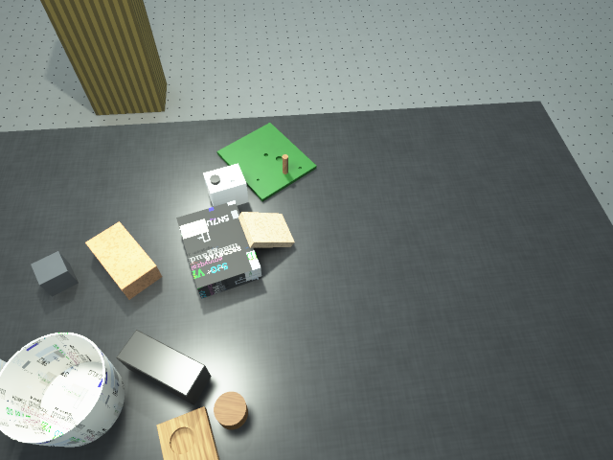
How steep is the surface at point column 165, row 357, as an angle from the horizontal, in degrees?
0
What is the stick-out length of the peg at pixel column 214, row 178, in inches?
0.3
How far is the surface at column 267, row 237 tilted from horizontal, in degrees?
31
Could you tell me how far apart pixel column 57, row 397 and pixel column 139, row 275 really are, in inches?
7.6
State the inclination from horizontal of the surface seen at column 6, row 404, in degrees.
87
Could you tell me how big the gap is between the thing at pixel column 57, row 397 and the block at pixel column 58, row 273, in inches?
4.7
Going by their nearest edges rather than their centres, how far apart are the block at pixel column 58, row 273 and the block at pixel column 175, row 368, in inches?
6.3
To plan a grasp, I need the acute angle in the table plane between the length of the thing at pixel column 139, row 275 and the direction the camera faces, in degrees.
46
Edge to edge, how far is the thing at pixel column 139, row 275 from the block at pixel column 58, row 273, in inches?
1.5
